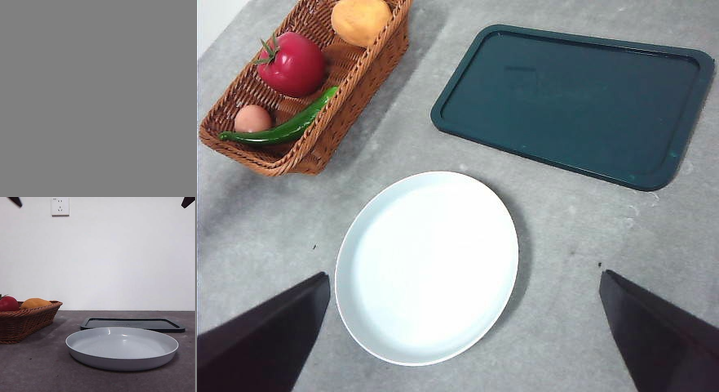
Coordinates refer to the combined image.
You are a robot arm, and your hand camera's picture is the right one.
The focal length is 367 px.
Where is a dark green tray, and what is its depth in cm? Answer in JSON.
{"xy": [572, 101], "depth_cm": 39.0}
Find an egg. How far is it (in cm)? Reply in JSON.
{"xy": [251, 118], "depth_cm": 47.4}
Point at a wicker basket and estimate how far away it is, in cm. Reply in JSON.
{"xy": [370, 73], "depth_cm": 46.0}
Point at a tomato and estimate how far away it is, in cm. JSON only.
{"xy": [292, 65], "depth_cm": 47.4}
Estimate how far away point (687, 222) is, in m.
0.308
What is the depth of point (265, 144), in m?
0.457
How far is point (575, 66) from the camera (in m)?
0.411
